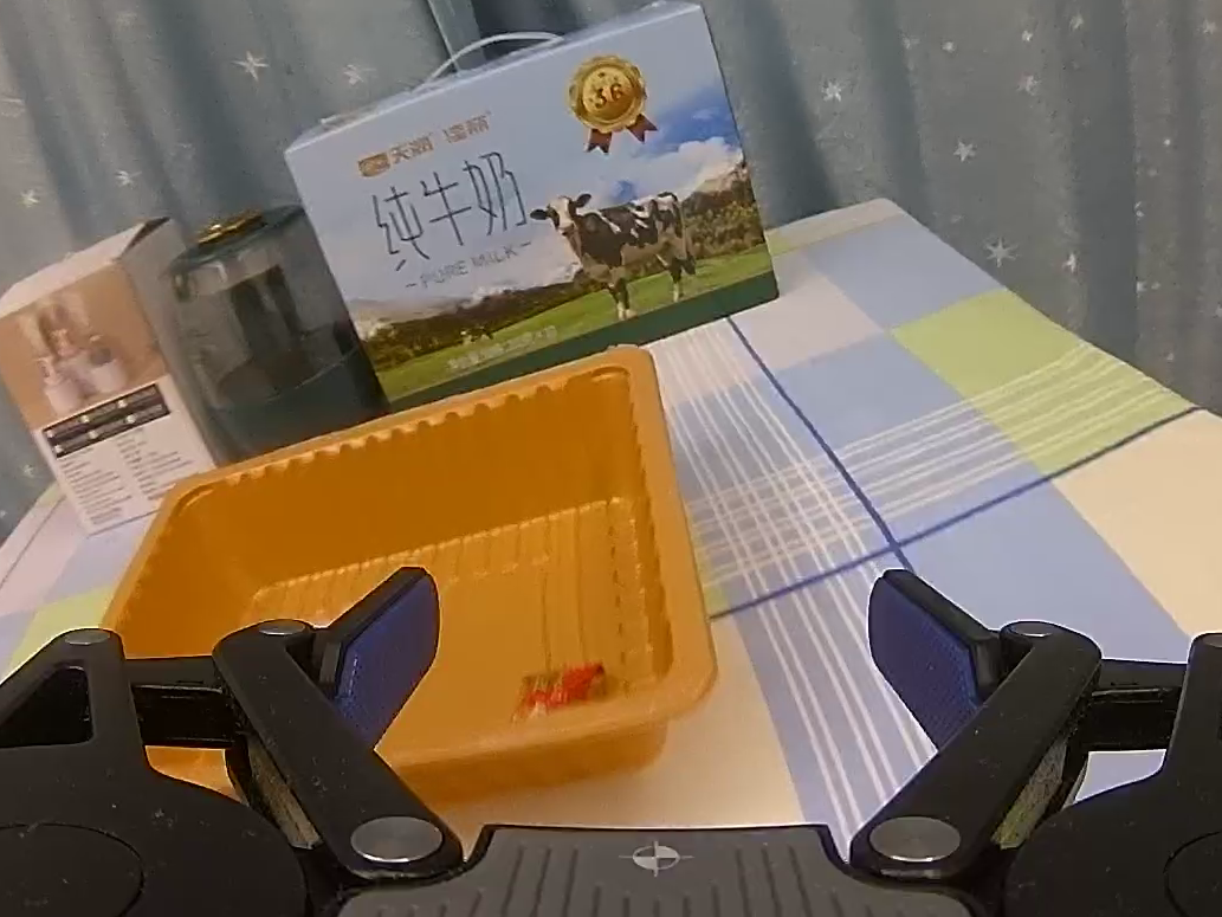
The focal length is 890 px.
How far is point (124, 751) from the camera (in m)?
0.060
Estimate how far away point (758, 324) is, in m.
0.571
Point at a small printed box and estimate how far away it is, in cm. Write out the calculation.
Pixel: (554, 202)
Edges: (338, 282), (740, 141)
Size in pixels = √((740 − 338)² + (282 − 141)²) = 426 px
Real size ≈ 27.3 cm
Distance = focal length × real size ÷ size in pixels = 890 × 27.3 ÷ 426 = 57.0 cm
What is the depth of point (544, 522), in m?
0.431
